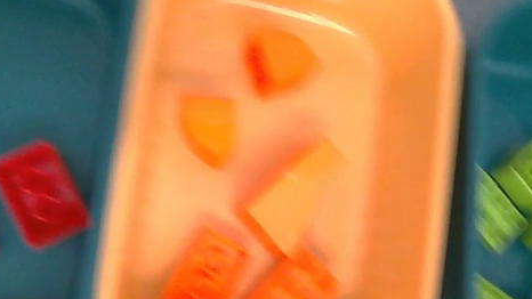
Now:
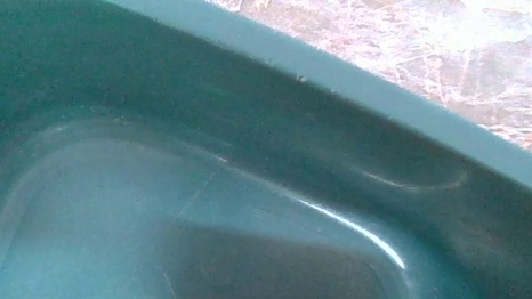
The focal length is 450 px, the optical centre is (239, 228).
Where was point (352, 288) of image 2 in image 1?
[89, 34]
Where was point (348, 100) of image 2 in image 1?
out of view
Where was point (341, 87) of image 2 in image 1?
out of view
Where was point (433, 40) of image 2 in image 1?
out of view
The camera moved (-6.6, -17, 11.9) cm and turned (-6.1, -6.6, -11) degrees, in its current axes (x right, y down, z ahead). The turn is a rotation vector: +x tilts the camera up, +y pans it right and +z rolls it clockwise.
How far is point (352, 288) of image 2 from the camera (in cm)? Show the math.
In image 1: (89, 34)
Lens distortion: small
Corrected for the turn = (89, 34) rotated by (6.1, 6.6, 11) degrees = (183, -41)
Disparity in y = -41 - 288 = -329 px
Pixels from centre = -41 - 228 = -269 px
Depth = (focal length · move down - pixels from centre · move ahead) / disparity = (450 · (-17) - (-269) · 11.9) / (-329) = (-7650 - (-3201.1)) / (-329) = -4448.9 / (-329) = 13.5 cm
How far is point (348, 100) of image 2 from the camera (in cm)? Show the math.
In image 1: out of view, so can't triangulate
Depth by eye ≈ 6.8 cm
